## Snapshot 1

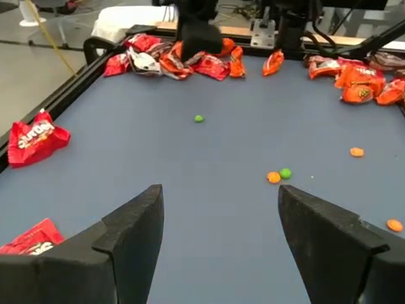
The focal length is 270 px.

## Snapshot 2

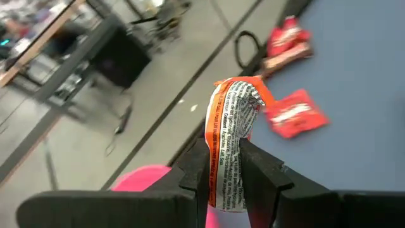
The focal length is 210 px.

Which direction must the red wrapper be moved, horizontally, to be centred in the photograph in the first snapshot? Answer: right
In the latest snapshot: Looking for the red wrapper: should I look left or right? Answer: right
